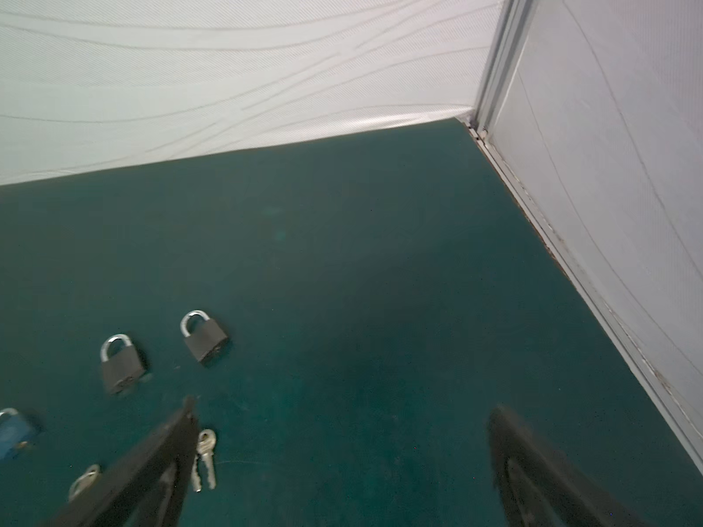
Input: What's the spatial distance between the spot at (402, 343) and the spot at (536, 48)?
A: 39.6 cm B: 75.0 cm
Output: A
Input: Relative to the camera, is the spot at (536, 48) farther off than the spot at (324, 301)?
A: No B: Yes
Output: B
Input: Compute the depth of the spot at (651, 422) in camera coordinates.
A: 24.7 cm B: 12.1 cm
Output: A
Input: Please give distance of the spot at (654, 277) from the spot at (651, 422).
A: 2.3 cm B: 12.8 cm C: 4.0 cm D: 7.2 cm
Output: B
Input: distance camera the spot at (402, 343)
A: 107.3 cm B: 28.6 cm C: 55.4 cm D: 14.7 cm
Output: B
